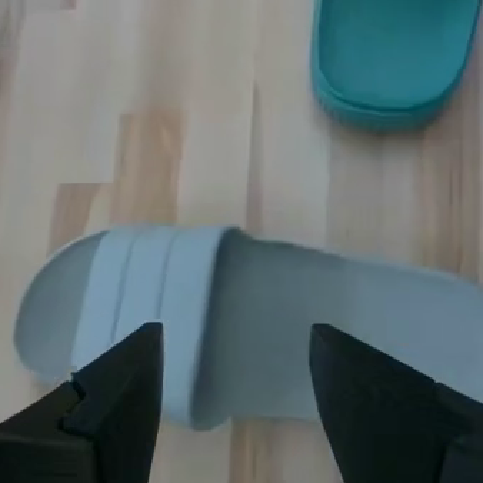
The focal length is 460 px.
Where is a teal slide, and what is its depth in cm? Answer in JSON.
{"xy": [237, 290], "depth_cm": 24.4}
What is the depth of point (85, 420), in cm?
6.2
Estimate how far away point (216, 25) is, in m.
0.301
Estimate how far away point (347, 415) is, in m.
0.085
